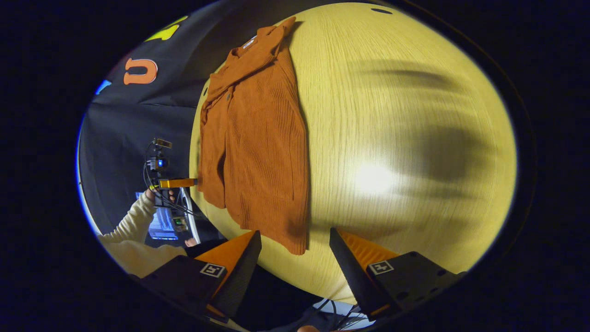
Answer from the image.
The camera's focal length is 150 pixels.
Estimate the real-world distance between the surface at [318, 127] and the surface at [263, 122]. 0.09 m
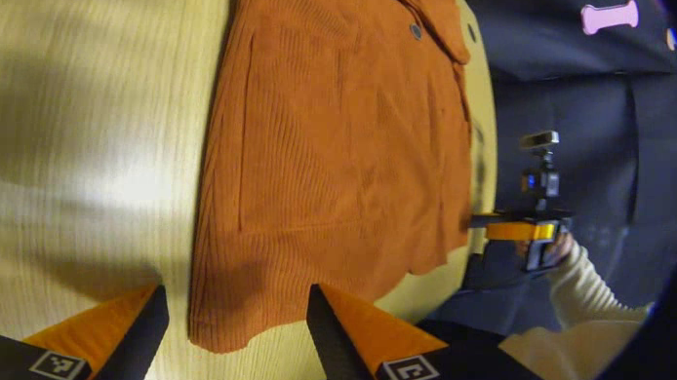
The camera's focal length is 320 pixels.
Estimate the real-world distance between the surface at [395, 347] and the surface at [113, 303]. 0.11 m
